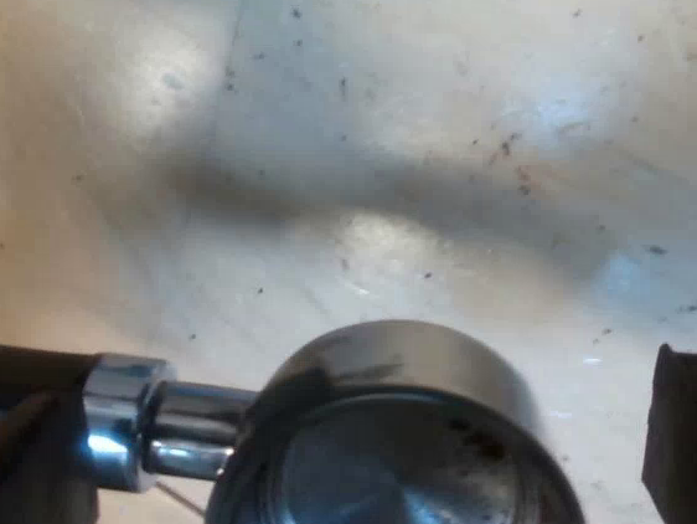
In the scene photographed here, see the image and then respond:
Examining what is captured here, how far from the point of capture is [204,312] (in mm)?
281

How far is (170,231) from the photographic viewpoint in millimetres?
276

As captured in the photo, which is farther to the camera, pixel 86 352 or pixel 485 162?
pixel 86 352

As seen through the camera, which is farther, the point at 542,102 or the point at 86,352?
the point at 86,352

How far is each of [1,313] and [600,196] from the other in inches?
9.43

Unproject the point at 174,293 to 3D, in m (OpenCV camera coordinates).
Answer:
(-0.065, 0.012, 0.283)

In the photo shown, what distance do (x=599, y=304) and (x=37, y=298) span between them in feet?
0.71

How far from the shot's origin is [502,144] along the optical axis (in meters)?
0.23

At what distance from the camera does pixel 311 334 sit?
0.27m

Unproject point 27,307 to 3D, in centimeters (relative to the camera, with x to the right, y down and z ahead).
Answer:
(-13.0, 1.8, 31.0)

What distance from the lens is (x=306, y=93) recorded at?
0.801 feet

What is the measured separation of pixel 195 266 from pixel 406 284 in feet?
0.26

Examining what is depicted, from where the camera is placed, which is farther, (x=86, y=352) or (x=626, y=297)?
(x=86, y=352)

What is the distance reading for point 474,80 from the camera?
0.736ft

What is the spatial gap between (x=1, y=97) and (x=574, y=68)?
8.09 inches

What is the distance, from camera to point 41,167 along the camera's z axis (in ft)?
0.95

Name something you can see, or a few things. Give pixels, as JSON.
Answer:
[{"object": "holder", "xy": [414, 376]}]

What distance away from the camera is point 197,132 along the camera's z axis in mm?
262
